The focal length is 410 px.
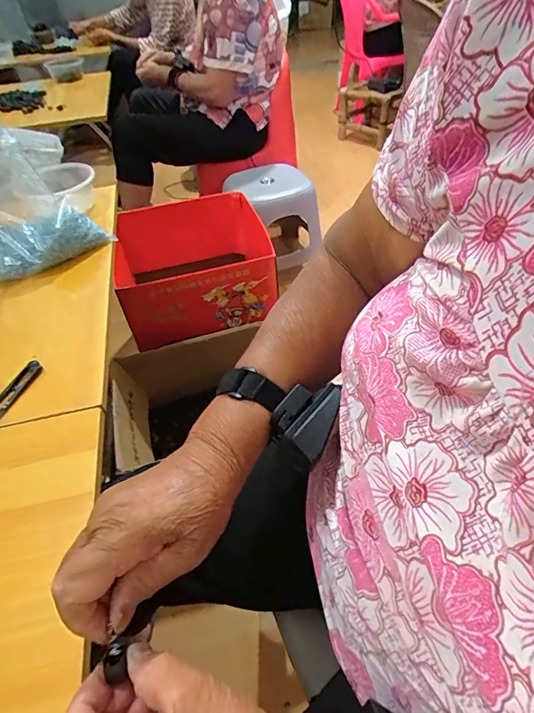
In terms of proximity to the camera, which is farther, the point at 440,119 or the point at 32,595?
the point at 32,595

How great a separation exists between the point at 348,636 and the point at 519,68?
12.52 inches

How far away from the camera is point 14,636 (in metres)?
0.316

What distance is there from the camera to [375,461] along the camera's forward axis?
0.236m

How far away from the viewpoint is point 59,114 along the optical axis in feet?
4.006

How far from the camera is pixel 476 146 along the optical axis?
18.2 cm

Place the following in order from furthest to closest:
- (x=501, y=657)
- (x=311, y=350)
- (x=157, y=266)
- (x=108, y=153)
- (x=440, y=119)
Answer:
(x=108, y=153) → (x=157, y=266) → (x=311, y=350) → (x=440, y=119) → (x=501, y=657)

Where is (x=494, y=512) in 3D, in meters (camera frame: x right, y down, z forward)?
(0.094, 0.065, 0.172)

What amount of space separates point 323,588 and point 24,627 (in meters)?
0.233

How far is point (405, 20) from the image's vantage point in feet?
4.889

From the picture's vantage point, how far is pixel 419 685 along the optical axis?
0.223m

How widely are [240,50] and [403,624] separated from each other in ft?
4.623

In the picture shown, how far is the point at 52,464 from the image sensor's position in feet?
1.358

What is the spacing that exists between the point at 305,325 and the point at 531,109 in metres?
0.194

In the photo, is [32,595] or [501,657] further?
[32,595]

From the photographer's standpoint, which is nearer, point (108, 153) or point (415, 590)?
point (415, 590)

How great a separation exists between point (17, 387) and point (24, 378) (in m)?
0.013

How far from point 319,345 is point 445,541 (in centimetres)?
17.7

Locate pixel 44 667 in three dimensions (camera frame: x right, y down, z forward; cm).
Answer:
(-16.2, 22.6, 30.1)

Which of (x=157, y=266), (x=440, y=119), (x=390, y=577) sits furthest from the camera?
(x=157, y=266)

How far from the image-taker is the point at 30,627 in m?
0.319

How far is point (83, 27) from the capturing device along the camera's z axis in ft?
6.428

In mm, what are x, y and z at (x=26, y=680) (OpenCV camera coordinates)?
(-172, 231, 296)
